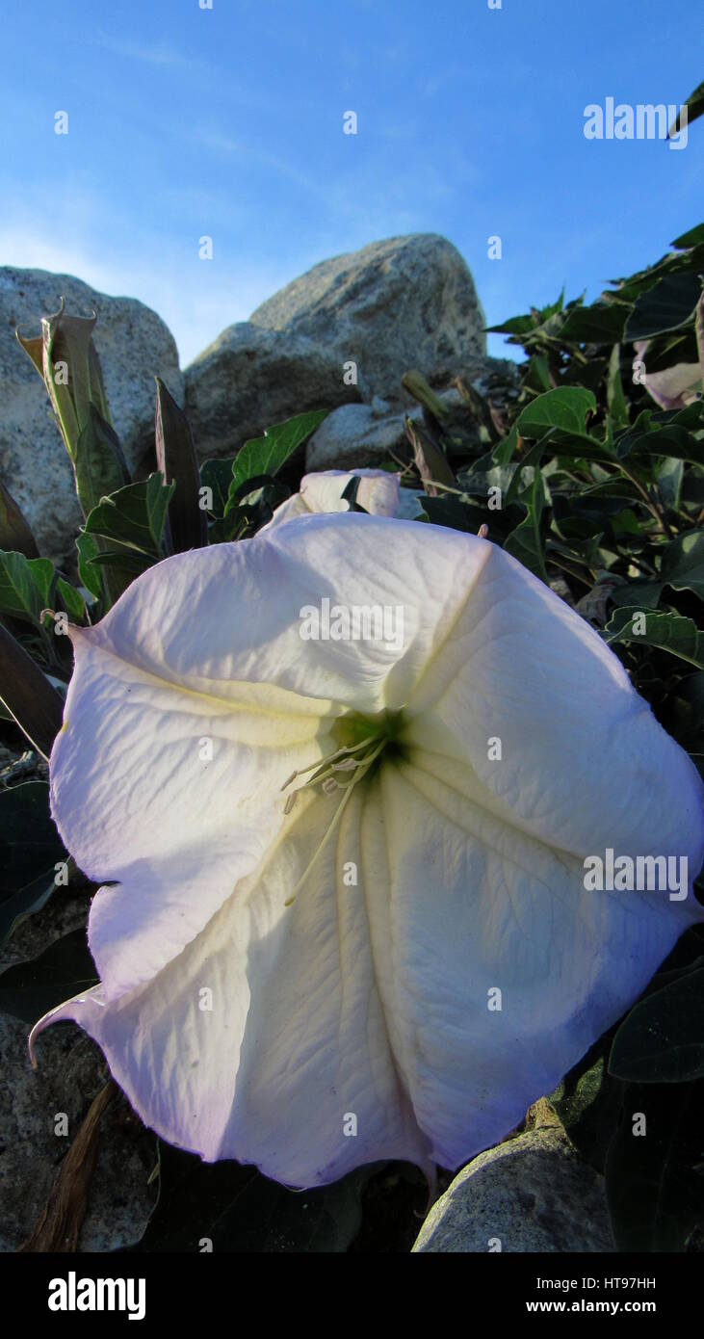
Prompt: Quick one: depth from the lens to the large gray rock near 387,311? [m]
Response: The large gray rock near 387,311 has a depth from the camera of 1.757 m.

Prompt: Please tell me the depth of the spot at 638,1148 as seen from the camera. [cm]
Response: The distance between the lens and the spot at 638,1148 is 40.6 cm.

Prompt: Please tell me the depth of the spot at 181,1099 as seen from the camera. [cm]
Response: Seen from the camera, the spot at 181,1099 lies at a depth of 38.4 cm.

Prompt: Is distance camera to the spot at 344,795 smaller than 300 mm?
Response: No

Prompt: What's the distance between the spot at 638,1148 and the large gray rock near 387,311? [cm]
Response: Taking depth into account, the spot at 638,1148 and the large gray rock near 387,311 are 150.0 cm apart.

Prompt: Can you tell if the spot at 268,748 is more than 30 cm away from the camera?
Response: Yes

